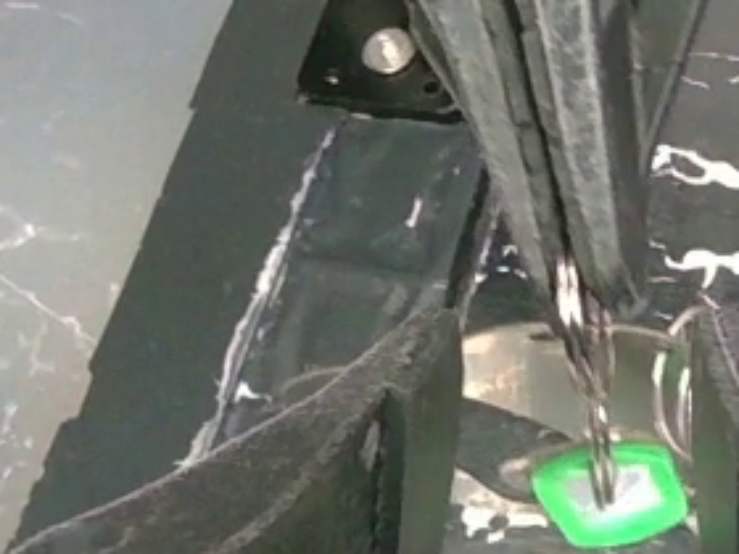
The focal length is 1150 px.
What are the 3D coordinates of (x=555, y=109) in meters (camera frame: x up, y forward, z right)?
(0.021, 0.141, 0.023)

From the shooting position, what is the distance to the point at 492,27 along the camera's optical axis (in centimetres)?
14.1

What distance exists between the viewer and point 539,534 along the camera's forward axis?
1.157 ft

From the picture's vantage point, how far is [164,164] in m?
0.456

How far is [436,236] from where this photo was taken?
0.408 meters

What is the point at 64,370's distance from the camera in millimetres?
433

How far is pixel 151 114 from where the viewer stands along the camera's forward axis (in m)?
0.469

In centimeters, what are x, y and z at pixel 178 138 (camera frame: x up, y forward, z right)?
(5.4, 46.0, -7.0)

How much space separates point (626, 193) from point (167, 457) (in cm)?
28.5

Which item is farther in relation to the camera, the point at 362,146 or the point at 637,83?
the point at 362,146

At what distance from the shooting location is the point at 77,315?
1.447 ft

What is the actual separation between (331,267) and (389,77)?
75 millimetres

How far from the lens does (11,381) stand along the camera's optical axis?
1.439 feet

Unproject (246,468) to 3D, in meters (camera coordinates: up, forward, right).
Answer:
(-0.015, 0.096, -0.009)

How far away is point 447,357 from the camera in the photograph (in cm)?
13.6

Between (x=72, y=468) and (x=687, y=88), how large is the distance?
9.70 inches

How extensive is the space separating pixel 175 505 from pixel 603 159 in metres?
0.073

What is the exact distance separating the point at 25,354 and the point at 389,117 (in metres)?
0.152

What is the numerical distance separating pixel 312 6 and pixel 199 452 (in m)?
0.180
